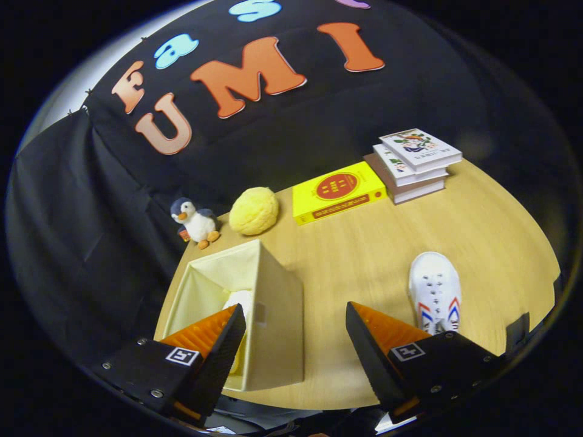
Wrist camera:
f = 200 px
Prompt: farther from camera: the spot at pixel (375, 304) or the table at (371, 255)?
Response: table at (371, 255)

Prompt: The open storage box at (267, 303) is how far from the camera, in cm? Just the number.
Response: 24.6

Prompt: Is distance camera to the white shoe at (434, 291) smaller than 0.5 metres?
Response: Yes

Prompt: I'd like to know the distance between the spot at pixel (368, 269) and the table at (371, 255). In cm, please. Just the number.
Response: 3.9

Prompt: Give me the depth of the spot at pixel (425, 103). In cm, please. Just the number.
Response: 51.4

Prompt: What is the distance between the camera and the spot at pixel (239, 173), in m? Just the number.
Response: 0.840

